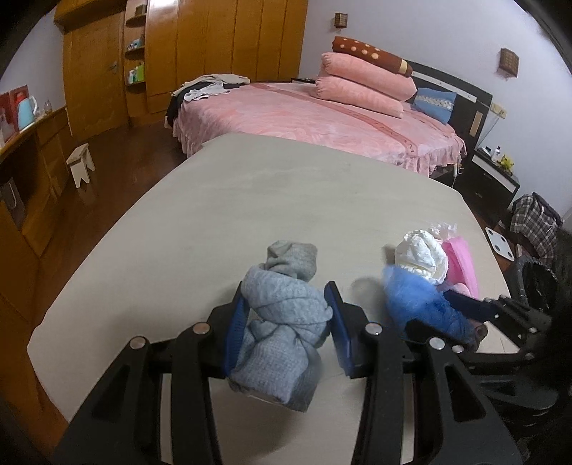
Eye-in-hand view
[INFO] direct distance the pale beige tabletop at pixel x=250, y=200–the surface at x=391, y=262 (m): 0.19
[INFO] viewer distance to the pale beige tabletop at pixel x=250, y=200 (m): 0.28
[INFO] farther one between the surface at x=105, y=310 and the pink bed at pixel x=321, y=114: pink bed at pixel x=321, y=114
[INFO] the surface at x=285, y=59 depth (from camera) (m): 2.60
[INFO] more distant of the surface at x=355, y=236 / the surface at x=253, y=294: surface at x=355, y=236
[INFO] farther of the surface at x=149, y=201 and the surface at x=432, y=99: surface at x=432, y=99
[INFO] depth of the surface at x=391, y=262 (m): 0.22
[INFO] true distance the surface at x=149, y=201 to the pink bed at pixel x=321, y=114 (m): 0.84
